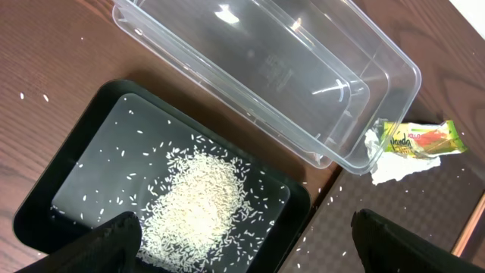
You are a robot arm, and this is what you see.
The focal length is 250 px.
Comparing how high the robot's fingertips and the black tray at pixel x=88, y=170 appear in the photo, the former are lower.
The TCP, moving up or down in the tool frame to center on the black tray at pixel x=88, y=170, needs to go 0.082 meters down.
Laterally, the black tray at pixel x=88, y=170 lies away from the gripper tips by 0.175 meters to the left.
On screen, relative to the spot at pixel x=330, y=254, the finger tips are higher.
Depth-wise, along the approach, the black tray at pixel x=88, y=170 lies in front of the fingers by 0.159 meters.
